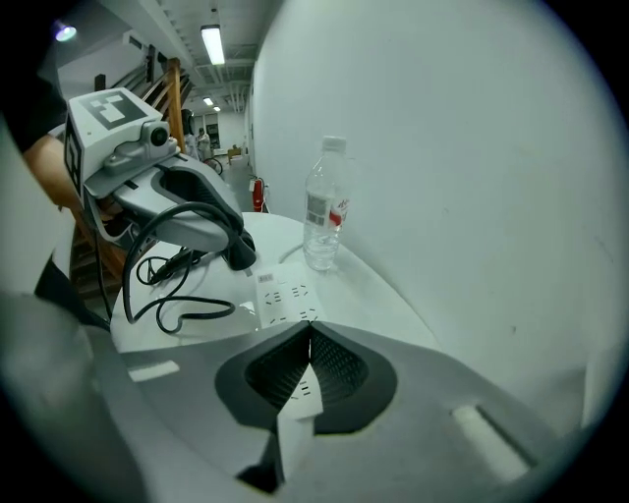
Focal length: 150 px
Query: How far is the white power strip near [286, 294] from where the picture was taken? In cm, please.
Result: 22.2 centimeters
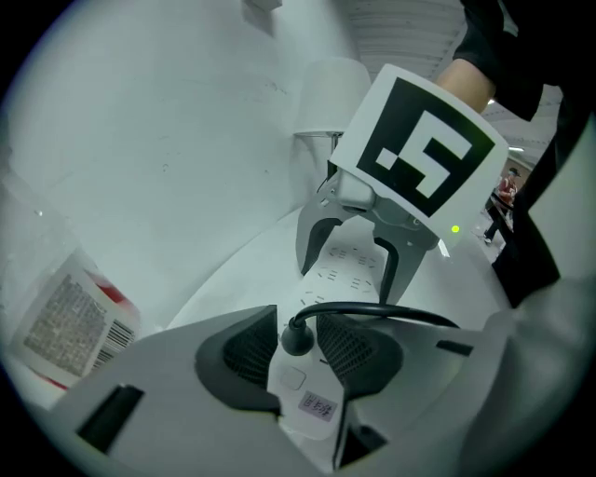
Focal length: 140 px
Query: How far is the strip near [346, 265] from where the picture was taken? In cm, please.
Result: 17.6 centimeters
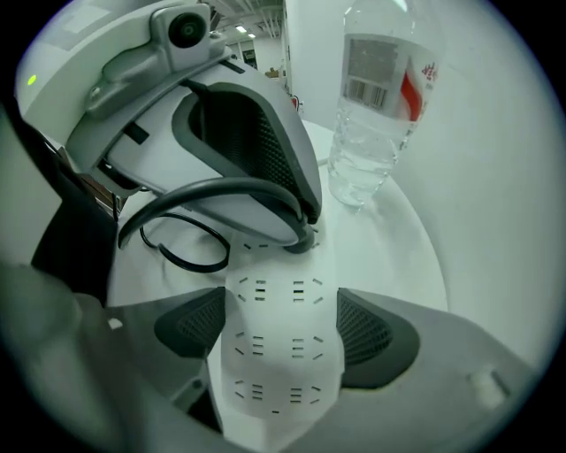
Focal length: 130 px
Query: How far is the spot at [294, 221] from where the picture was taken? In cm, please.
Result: 6.9 centimeters
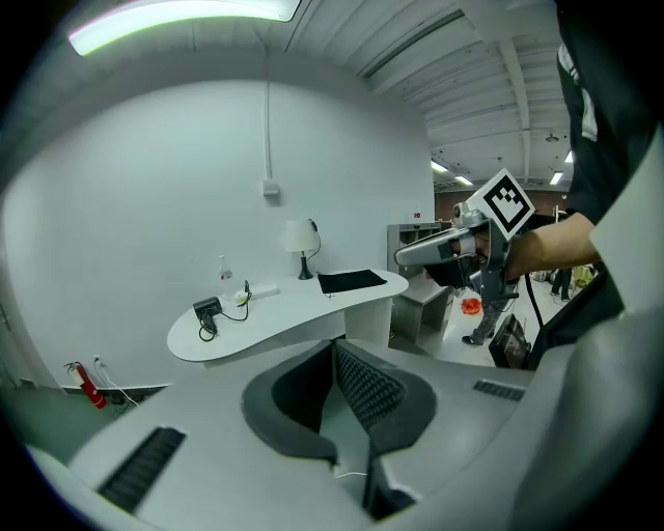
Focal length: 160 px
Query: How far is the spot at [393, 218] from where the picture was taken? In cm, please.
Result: 138.8 centimeters
